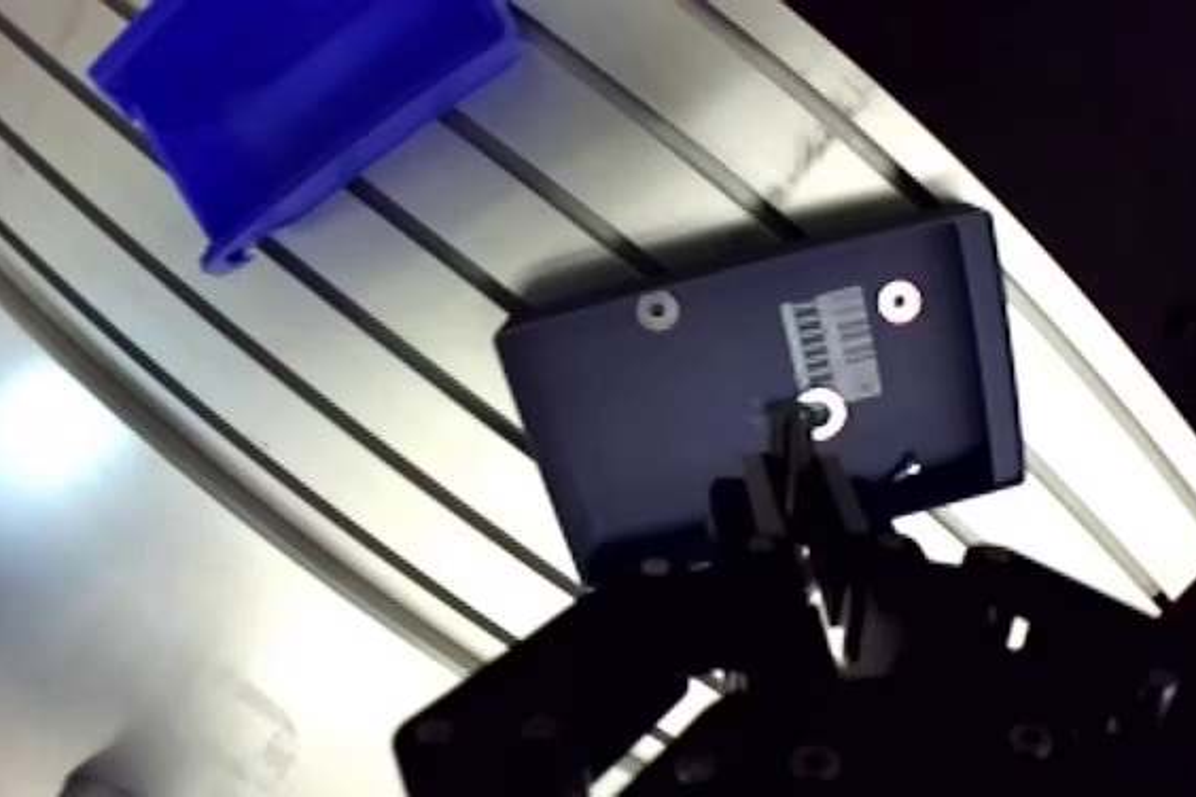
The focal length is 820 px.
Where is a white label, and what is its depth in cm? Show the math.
Location: (825, 323)
Edges: (820, 295), (844, 399)
Apparent size = sqrt((844 - 820)^2 + (399 - 295)^2) = 107 px
True size ≈ 4.8 cm
Depth = focal length * true size / apparent size = 820 * 4.8 / 107 = 36.8 cm
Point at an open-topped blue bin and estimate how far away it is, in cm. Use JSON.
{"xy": [276, 90], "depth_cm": 31.9}
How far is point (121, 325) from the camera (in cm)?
36.5
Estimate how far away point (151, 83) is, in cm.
28.3
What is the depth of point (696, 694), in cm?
41.5
